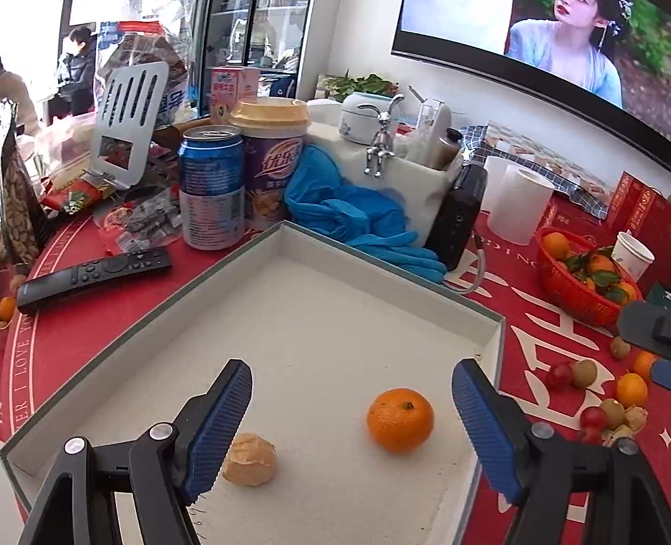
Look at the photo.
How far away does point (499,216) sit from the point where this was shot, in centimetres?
42.9 centimetres
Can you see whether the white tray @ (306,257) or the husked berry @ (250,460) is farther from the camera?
the white tray
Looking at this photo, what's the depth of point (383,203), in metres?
0.318 metres
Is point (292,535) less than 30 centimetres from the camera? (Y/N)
Y
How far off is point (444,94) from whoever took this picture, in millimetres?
1620 millimetres
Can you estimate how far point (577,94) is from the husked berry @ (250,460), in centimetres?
197.4 centimetres
